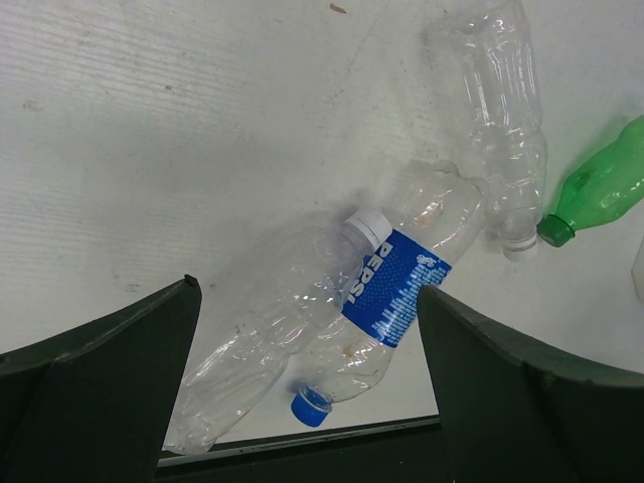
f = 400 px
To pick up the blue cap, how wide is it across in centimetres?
2.9 cm
